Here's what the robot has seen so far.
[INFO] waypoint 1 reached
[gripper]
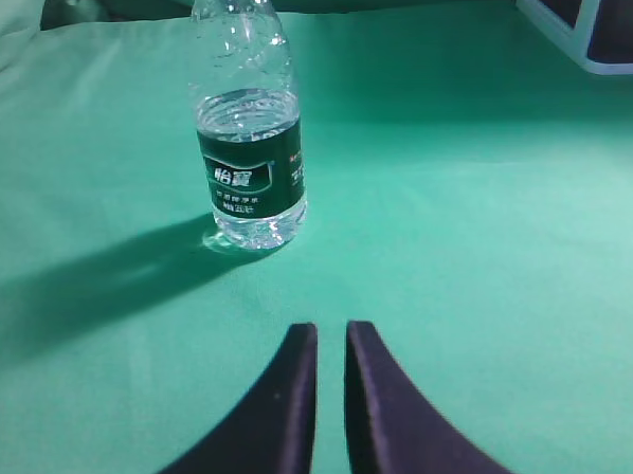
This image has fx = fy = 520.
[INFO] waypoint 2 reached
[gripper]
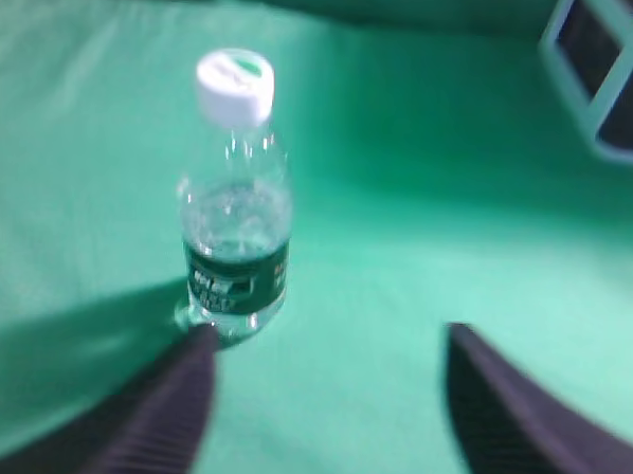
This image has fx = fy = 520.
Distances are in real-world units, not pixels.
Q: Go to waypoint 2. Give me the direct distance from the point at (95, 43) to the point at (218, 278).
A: 41.3 cm
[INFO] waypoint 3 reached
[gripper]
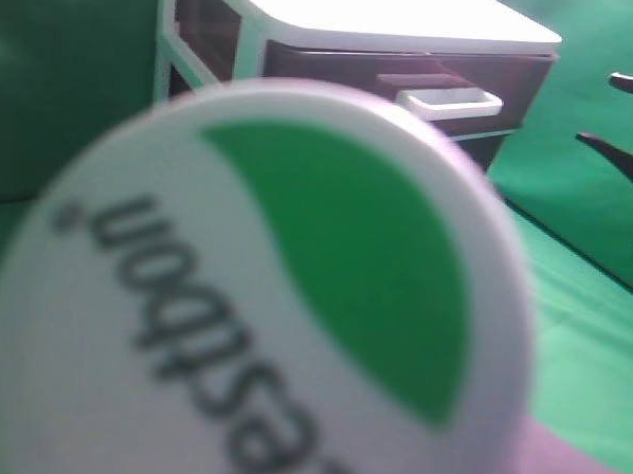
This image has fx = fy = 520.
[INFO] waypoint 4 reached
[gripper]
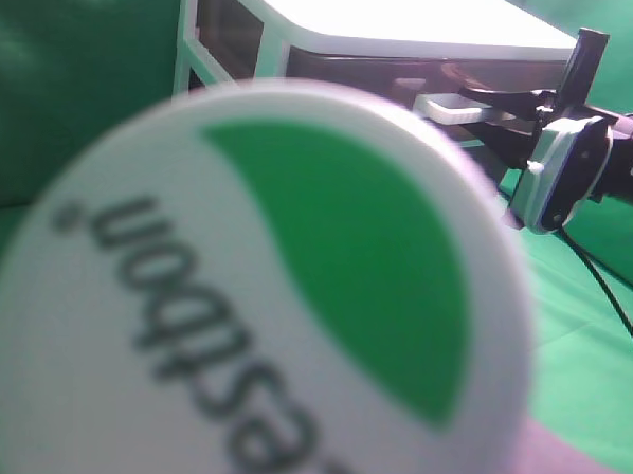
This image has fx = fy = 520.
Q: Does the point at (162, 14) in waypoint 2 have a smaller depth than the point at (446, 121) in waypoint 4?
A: Nope
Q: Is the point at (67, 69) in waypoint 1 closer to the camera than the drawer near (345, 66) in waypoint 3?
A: Nope
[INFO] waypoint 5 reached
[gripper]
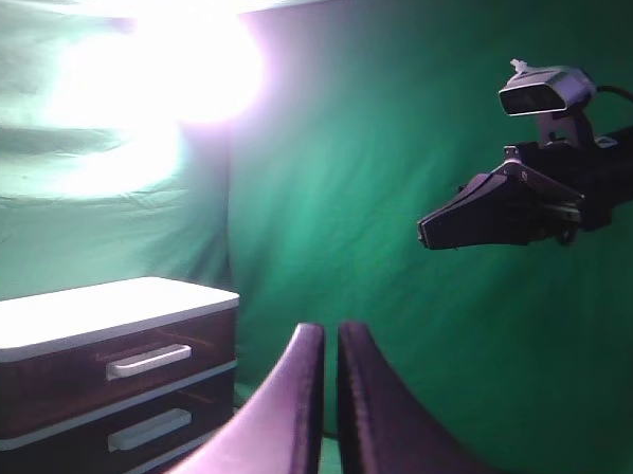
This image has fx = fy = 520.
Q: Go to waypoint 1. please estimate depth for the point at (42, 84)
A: 54.1 cm
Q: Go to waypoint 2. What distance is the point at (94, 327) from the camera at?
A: 32.9 cm
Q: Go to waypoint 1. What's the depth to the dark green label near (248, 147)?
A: 27.6 cm
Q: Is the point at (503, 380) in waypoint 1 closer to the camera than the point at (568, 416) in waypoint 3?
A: Yep
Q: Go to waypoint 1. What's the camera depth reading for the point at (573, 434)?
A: 23.2 cm
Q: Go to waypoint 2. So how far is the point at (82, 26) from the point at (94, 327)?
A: 40.6 cm
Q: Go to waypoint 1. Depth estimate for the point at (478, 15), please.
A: 64.0 cm
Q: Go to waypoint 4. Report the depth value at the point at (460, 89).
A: 45.3 cm
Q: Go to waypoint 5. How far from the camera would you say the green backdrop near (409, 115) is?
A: 79.5 cm
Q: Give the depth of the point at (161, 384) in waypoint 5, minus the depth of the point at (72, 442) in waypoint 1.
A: 44.4 cm
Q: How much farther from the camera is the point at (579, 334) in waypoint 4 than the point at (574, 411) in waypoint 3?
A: 9.2 cm
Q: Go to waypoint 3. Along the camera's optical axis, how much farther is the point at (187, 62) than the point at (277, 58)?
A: 11.7 cm
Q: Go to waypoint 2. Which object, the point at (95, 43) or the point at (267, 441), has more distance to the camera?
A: The point at (95, 43)
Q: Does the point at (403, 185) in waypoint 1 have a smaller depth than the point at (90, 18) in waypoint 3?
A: Yep
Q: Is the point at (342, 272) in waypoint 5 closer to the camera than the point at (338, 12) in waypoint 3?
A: Nope
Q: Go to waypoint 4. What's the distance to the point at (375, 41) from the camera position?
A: 37.9 cm
